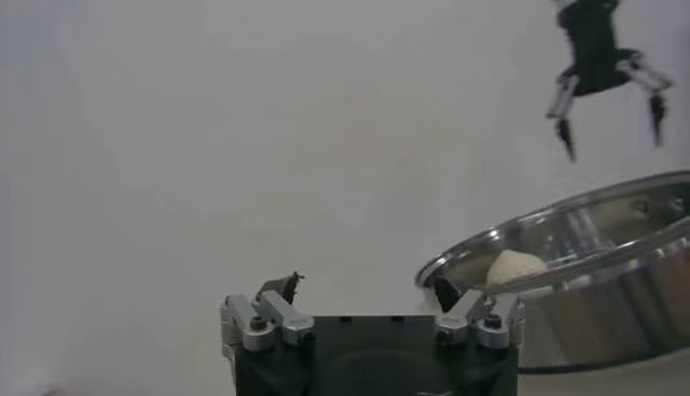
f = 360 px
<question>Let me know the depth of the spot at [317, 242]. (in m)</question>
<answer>0.668 m.</answer>
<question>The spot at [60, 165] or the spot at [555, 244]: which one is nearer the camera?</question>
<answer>The spot at [555, 244].</answer>
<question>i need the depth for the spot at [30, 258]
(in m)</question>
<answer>0.612 m.</answer>
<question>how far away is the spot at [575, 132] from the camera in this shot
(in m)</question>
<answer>0.755 m.</answer>
